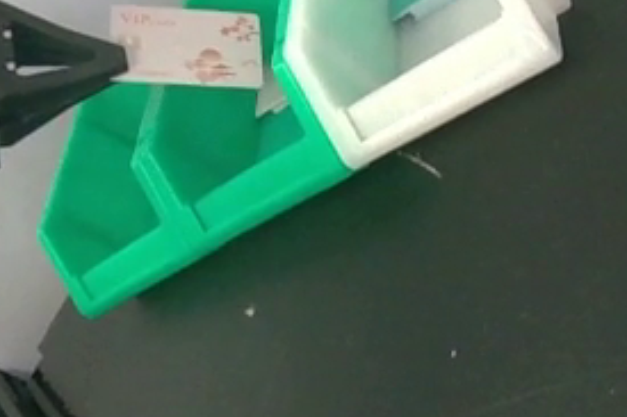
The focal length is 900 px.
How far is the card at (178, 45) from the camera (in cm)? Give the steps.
Physical span ≈ 7.8 cm
Edges: (121, 43), (260, 50)
Span in the image = √((260 - 121)² + (50 - 43)²) = 139 px
Depth = focal length × physical span / span in the image = 900 × 7.8 / 139 = 50.5 cm
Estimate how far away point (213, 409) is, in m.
0.483
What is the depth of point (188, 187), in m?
0.519
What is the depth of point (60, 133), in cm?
74.6
